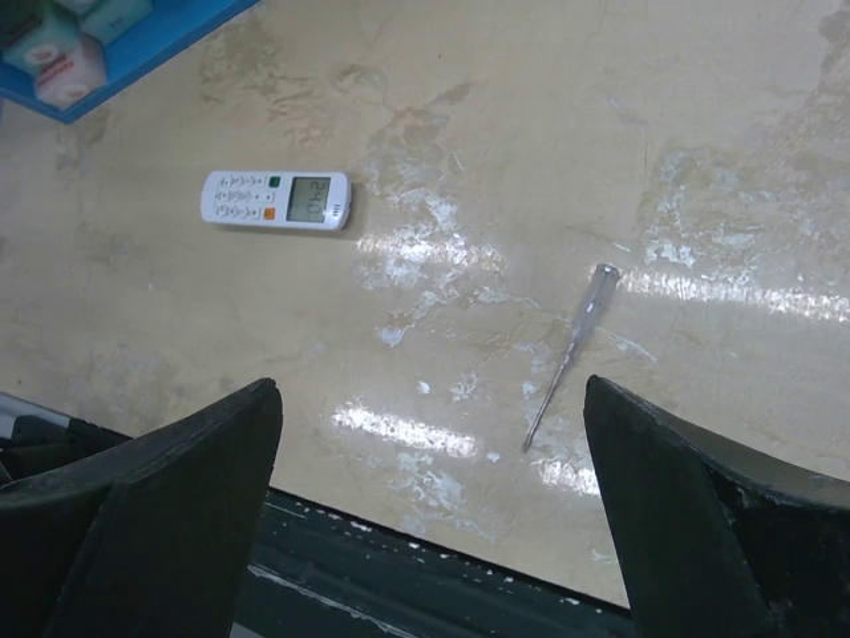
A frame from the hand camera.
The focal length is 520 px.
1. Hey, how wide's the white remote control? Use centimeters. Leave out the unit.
4.5
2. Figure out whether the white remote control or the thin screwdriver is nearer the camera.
thin screwdriver
